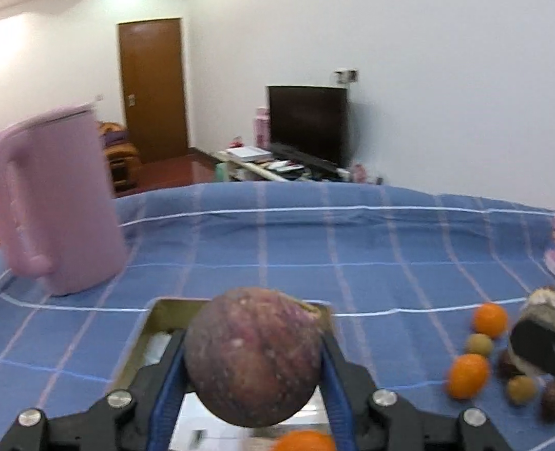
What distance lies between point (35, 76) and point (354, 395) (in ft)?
14.842

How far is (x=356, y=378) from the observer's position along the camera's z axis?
85mm

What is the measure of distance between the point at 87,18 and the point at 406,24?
3888mm

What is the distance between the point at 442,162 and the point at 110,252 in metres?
1.363

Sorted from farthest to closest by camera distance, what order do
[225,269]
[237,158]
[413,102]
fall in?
[237,158], [413,102], [225,269]

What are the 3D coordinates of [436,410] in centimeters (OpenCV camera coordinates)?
(12.6, 13.7, 18.8)

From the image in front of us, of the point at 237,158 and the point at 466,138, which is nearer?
the point at 466,138

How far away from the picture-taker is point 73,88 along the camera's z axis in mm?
3129

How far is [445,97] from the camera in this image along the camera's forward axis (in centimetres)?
115.5

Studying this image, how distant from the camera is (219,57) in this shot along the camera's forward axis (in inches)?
118.25

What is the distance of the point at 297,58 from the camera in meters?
1.968

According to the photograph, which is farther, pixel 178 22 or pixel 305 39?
pixel 178 22

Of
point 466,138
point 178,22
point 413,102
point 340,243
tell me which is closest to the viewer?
point 340,243

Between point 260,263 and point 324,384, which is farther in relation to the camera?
point 260,263

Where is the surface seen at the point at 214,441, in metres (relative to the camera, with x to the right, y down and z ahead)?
(-0.041, 0.144, 0.172)

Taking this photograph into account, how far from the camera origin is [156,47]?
11.694 ft

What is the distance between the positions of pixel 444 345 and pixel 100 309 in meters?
0.353

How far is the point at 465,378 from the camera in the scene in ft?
0.629

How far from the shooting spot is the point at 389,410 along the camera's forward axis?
6.9cm

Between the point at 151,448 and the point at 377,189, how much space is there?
0.447 metres

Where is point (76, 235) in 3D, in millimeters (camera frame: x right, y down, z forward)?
(-228, 6, 305)

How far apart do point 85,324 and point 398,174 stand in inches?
60.58

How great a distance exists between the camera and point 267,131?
2.240 metres
